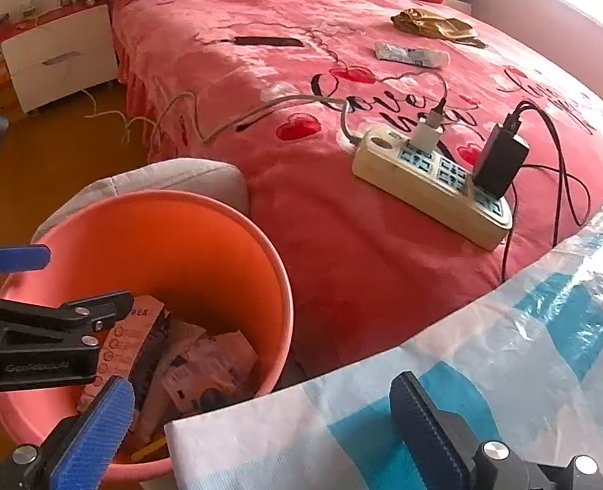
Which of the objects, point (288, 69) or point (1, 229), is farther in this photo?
point (1, 229)

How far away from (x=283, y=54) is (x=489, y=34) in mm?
1219

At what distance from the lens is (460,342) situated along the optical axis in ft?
0.441

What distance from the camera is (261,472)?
0.300 feet

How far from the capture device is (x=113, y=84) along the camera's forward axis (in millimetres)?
1419

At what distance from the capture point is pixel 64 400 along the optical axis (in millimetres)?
233

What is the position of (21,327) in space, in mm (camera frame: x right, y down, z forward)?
(-105, 29, 102)

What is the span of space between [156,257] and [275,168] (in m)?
0.163

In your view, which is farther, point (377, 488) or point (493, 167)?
point (493, 167)

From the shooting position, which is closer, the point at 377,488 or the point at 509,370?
the point at 377,488

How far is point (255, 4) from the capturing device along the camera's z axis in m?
0.955

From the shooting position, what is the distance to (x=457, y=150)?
0.430 meters

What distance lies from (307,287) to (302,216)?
71mm

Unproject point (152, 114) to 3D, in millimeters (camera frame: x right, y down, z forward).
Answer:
(-344, -320, 760)

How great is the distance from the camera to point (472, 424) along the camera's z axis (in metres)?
0.107

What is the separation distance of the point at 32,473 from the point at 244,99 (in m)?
0.494

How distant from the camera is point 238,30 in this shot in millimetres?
695

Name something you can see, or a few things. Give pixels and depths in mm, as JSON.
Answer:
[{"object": "white nightstand", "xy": [54, 51], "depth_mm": 1103}, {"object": "blue-checked table", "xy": [551, 393], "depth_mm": 116}]
